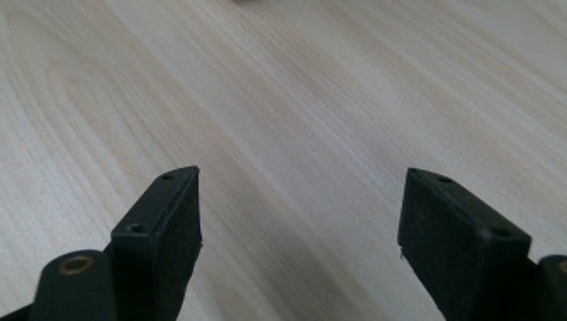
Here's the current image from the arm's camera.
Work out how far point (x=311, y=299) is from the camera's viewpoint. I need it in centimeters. Approximately 13.0cm.
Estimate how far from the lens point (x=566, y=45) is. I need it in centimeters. Approximately 17.0cm.
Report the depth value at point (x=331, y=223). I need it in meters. Approximately 0.139m.
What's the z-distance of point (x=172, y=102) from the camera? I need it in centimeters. Approximately 15.2cm.
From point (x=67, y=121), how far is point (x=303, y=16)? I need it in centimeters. Approximately 11.2cm.
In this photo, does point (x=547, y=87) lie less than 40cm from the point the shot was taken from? Yes.
